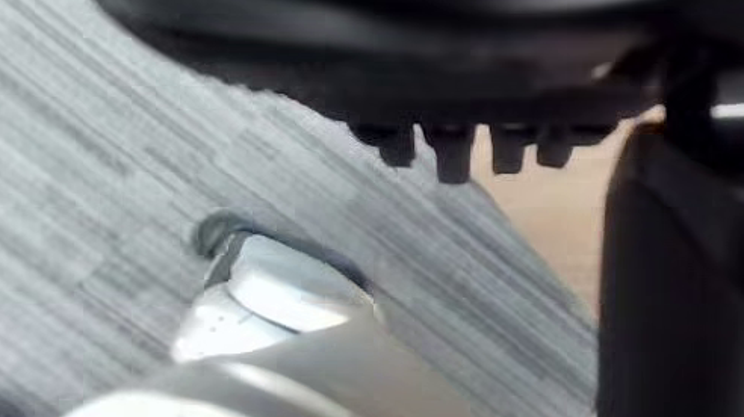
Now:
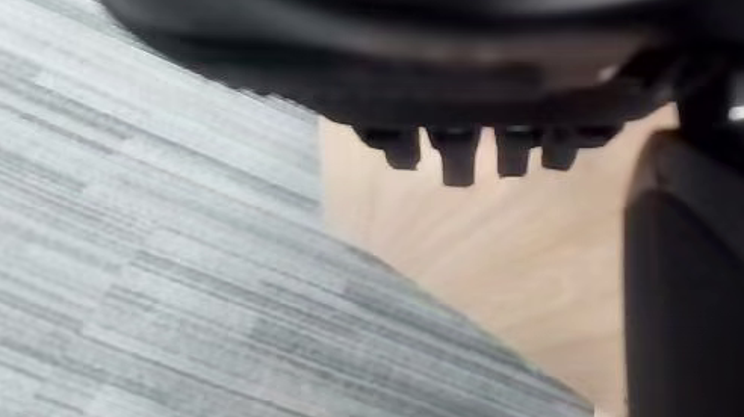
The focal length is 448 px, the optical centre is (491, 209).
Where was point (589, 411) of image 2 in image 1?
hidden
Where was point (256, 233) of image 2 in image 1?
hidden
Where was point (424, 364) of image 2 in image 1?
[488, 277]
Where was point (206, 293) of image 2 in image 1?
[324, 159]
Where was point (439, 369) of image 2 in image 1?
[500, 285]
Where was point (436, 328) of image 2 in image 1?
[506, 249]
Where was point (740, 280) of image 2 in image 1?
on the gripper
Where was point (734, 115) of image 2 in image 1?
moved
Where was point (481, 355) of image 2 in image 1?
[539, 285]
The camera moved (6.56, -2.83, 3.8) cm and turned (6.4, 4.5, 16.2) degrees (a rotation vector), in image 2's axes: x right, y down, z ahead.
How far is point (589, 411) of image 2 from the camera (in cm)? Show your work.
Match in image 1: hidden, so can't triangulate
Depth ≈ 58.1 cm
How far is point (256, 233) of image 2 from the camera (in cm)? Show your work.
Match in image 1: hidden, so can't triangulate
Depth ≈ 52.9 cm
